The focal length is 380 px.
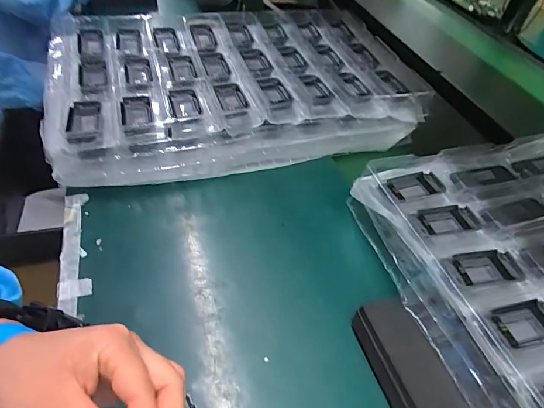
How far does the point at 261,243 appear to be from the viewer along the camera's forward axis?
44.8 cm

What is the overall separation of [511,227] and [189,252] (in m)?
0.350

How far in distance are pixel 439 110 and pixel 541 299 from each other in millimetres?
298

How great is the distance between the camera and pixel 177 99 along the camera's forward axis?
19.73 inches

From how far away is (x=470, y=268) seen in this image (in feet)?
1.190

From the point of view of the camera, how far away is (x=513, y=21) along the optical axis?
100.1 cm

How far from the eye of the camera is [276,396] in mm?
322

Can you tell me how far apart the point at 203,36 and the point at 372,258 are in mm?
447

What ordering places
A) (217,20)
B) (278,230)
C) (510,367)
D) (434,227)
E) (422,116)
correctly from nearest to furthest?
1. (510,367)
2. (434,227)
3. (278,230)
4. (422,116)
5. (217,20)

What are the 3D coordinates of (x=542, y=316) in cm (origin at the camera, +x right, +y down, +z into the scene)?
(23.6, 9.8, 32.7)

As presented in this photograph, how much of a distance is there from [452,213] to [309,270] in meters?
0.168

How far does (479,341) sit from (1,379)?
342mm

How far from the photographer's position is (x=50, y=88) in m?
0.474

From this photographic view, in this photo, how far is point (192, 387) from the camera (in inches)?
12.44

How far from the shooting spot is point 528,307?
0.332 meters

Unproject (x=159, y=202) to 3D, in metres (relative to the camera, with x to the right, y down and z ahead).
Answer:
(-0.145, -0.001, 0.483)

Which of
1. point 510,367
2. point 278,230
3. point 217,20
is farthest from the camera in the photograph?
point 217,20

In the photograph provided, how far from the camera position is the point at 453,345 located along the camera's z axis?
1.033ft

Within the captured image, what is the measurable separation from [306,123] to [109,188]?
0.268 m

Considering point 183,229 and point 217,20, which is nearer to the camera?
point 183,229

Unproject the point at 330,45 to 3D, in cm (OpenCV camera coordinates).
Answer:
(9.6, -26.0, 62.8)

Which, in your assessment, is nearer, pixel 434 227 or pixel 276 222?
pixel 434 227

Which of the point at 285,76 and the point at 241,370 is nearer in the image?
the point at 241,370
